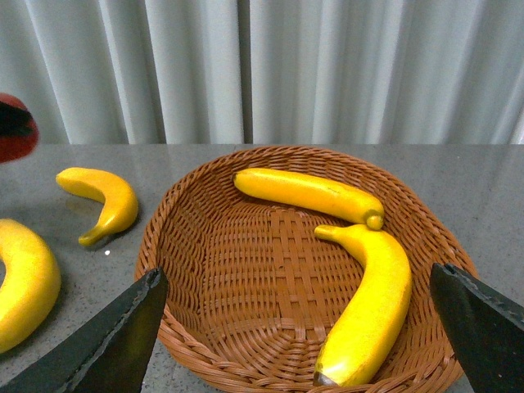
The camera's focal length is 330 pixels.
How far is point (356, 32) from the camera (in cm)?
56.8
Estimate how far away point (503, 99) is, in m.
0.614
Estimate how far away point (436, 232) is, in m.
0.276
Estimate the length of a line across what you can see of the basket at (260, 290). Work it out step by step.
True size ≈ 24.7 cm
Opposite edges: (136, 269), (475, 269)
Size in pixels = 475 − 136 = 339 px
